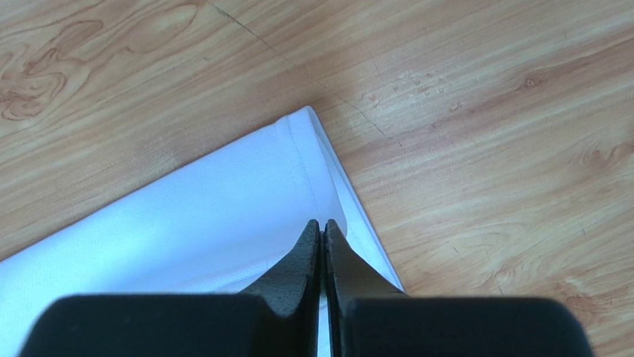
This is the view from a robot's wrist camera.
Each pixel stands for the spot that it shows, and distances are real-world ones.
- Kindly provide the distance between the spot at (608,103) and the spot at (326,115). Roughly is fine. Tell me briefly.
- Looks like 6 inches.
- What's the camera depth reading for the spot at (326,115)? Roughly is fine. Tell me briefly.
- Somewhere near 8 inches.
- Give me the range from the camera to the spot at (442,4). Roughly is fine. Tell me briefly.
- 7 inches or so.
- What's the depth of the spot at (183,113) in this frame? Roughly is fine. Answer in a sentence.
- It's roughly 8 inches from the lens.
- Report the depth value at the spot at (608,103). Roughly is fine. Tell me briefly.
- Looks like 8 inches.
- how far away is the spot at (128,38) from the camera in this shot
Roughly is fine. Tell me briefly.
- 8 inches or so.
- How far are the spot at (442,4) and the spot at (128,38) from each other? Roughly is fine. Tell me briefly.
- Approximately 6 inches.
